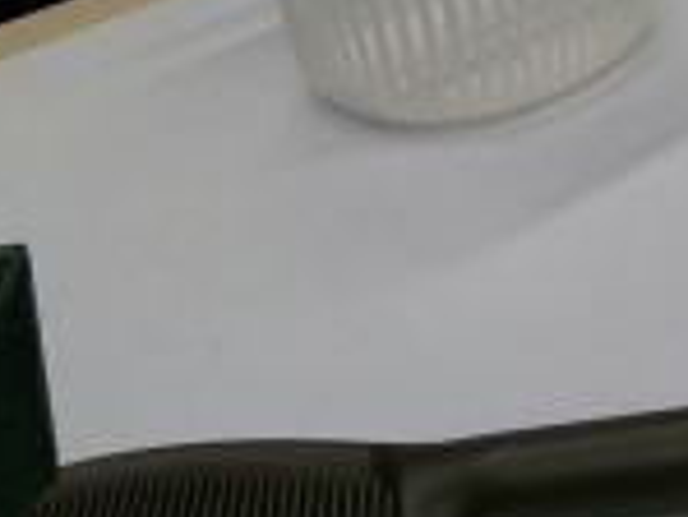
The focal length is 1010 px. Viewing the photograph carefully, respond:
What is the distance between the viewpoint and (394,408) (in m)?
0.22

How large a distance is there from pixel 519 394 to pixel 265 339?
0.219ft

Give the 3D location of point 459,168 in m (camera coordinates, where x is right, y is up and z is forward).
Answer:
(0.035, 0.026, 0.295)

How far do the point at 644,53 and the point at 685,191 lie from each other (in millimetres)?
85

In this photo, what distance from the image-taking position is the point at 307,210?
0.29 m

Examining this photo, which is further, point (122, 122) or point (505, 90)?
point (122, 122)

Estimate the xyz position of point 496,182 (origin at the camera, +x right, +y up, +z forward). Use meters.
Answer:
(0.044, 0.022, 0.285)

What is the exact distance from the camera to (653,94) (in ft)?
1.01

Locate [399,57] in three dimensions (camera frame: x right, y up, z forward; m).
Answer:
(0.017, 0.060, 0.300)

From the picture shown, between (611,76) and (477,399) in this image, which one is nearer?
(477,399)

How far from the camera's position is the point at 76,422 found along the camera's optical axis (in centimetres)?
24.1

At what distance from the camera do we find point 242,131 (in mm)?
338

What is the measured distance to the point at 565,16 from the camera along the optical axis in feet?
0.99

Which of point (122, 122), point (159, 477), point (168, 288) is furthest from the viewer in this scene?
point (122, 122)

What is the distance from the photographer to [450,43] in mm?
292

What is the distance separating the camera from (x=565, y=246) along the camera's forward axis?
25.6 centimetres

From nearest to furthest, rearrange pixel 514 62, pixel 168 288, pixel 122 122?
pixel 168 288 → pixel 514 62 → pixel 122 122

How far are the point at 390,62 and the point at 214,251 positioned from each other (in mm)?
77

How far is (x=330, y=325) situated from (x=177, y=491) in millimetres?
62

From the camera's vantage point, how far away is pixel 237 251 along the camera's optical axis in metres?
0.28

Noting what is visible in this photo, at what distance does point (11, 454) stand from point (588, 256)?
0.611 feet

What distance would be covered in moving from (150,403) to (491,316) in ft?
0.27
